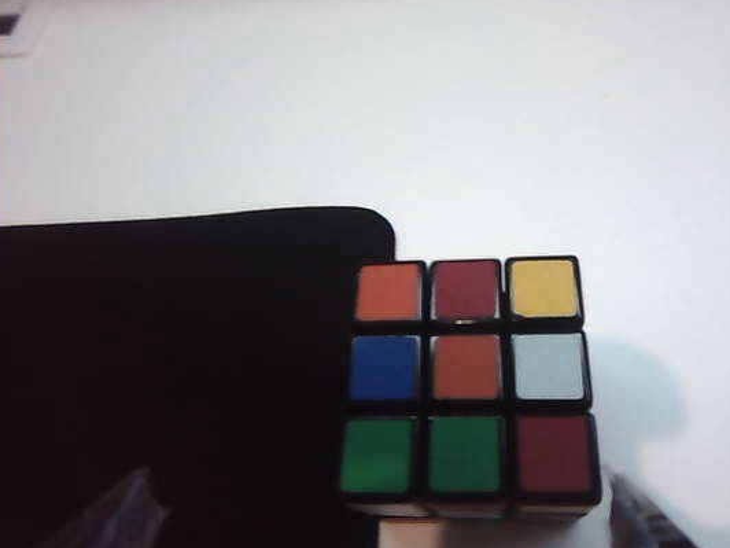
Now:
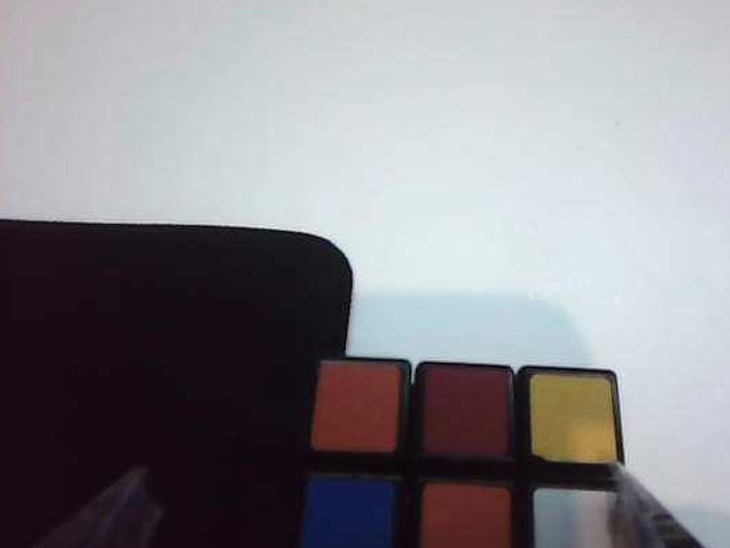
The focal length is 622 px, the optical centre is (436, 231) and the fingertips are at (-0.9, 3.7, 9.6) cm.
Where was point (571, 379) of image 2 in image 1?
[542, 263]
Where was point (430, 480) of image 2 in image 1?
[441, 334]
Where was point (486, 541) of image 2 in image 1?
[482, 370]
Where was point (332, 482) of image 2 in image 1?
[372, 340]
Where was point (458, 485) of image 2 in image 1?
[461, 337]
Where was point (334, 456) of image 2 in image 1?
[372, 324]
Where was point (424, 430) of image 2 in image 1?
[436, 303]
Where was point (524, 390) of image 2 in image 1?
[509, 273]
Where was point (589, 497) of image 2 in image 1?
[557, 338]
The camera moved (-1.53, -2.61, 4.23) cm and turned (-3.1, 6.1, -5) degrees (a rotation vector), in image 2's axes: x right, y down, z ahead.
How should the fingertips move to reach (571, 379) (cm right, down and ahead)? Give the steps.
Same point in image 1: (542, 263)
Lens distortion: small
With the camera's turn undone = (542, 263) rotated by (3.1, -6.1, 5) degrees = (473, 235)
Disparity in y = 235 - 379 = -144 px
Pixels from centre = 235 - 231 = 4 px
Depth = (focal length * move down - pixels from centre * move ahead) / disparity = (622 * (-2.61) - 4 * 4.23) / (-144) = (-1623.42 - 16.92) / (-144) = -1640.34 / (-144) = 11.4 cm
Right of the camera = (x - centre x) * depth / focal length = (571 - 436) * 11.4 / 622 = 2.5 cm
Down from the camera = (y - centre y) * depth / focal length = (379 - 231) * 11.4 / 622 = 2.7 cm
Offset = (right, down, depth) - fingertips = (2.5, 2.7, 11.4) - (-0.9, 3.7, 9.6) = (3.4, -1.0, 1.8) cm
Between the fingers? no
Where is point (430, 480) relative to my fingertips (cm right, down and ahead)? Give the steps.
Same point in image 1: (441, 334)
Lens distortion: small
With the camera's turn undone = (441, 334) rotated by (3.1, -6.1, 5) degrees = (367, 297)
Disparity in y = 297 - 480 = -183 px
Pixels from centre = 297 - 231 = 66 px
Depth = (focal length * move down - pixels from centre * move ahead) / disparity = (622 * (-2.61) - 66 * 4.23) / (-183) = (-1623.42 - 279.18) / (-183) = -1902.6 / (-183) = 10.4 cm
Right of the camera = (x - centre x) * depth / focal length = (430 - 436) * 10.4 / 622 = -0.1 cm
Down from the camera = (y - centre y) * depth / focal length = (480 - 231) * 10.4 / 622 = 4.2 cm
Offset = (right, down, depth) - fingertips = (-0.1, 4.2, 10.4) - (-0.9, 3.7, 9.6) = (0.8, 0.5, 0.8) cm
Between the fingers? maybe
